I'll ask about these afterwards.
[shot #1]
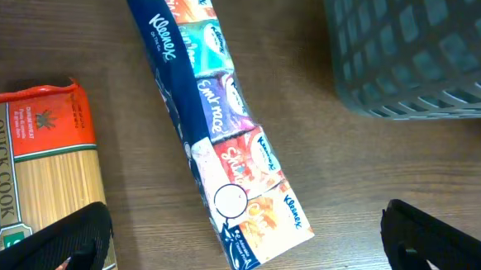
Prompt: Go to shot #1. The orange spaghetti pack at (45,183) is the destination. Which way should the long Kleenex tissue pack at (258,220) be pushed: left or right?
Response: left

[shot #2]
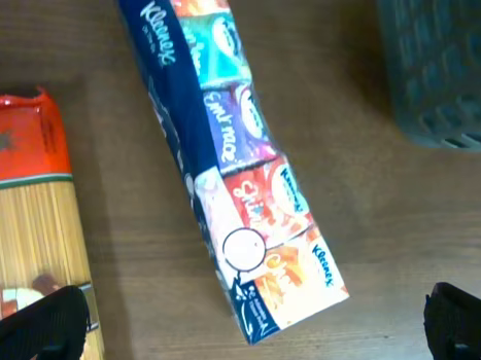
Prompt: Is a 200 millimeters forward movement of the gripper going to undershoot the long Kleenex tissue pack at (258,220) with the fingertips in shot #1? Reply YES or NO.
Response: NO.

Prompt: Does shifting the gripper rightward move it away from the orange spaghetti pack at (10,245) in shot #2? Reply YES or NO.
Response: YES.

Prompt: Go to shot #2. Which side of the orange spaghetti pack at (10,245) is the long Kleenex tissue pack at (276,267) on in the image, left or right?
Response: right

